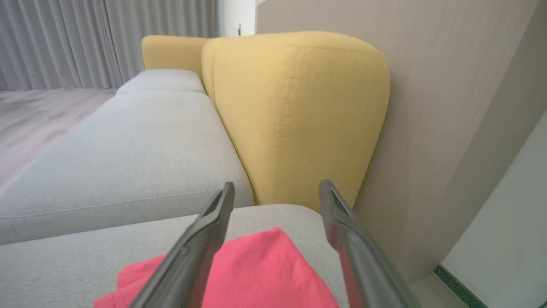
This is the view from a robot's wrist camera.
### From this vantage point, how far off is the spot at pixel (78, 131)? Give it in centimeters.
67.4 cm

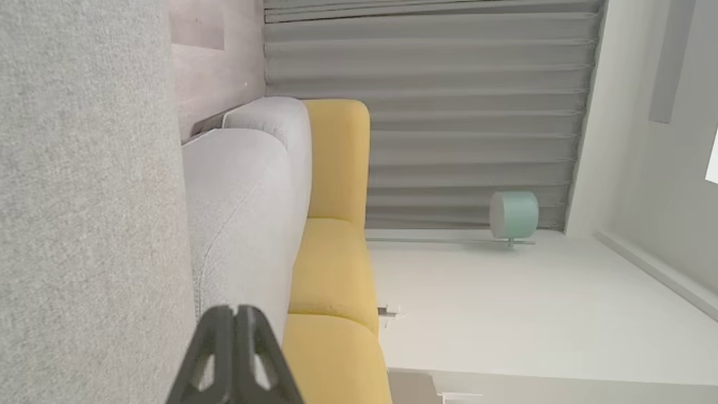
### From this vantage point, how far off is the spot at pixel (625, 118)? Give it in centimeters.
384.5 cm

